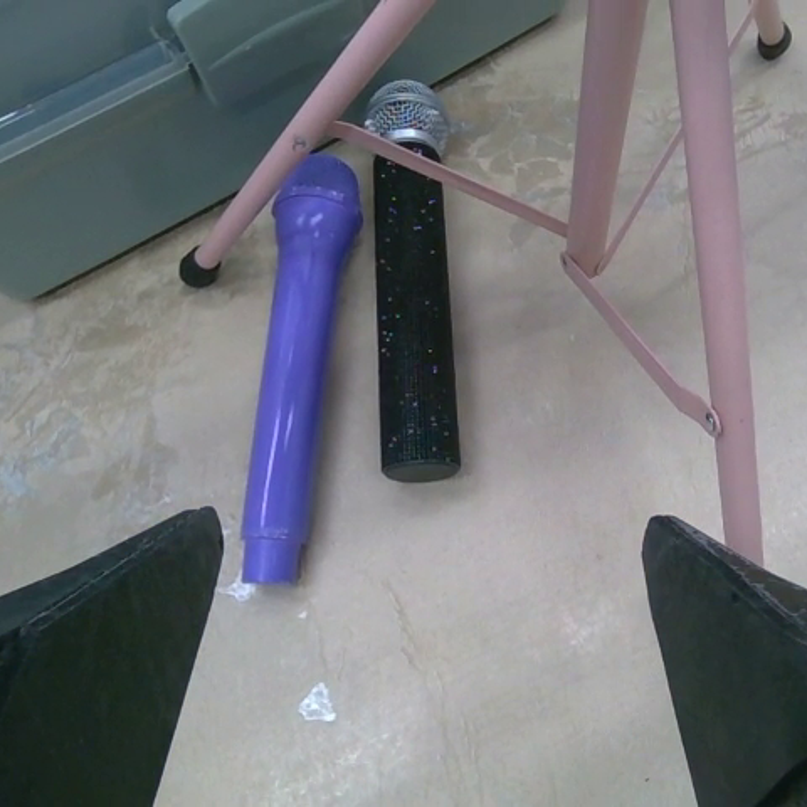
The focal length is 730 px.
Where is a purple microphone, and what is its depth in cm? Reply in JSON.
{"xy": [316, 202], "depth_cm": 38.7}
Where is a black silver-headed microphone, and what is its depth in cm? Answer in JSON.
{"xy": [406, 121], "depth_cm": 40.4}
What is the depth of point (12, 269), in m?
0.39
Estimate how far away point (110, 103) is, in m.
0.34
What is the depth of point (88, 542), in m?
0.37
